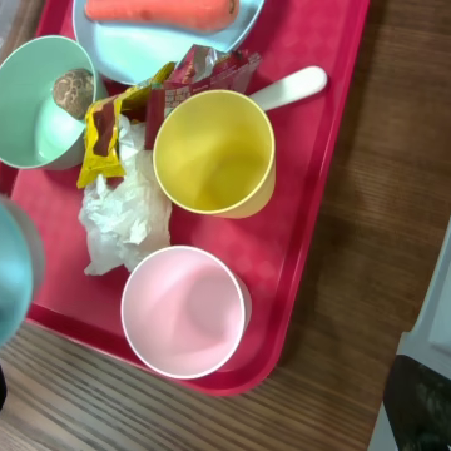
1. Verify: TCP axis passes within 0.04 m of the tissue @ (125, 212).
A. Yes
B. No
B. No
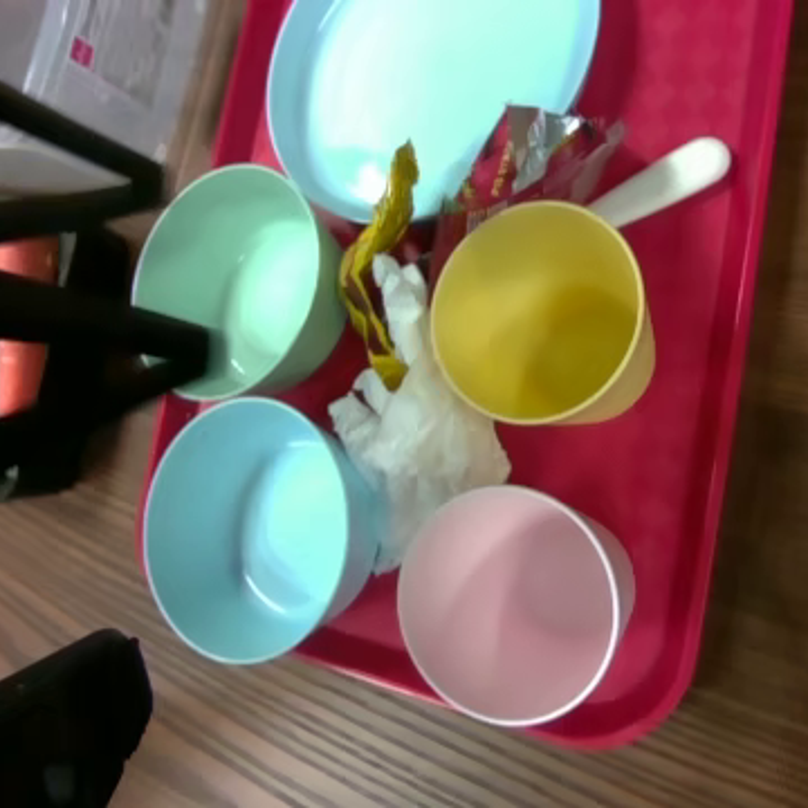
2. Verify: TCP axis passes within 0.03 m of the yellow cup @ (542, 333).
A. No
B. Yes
A. No
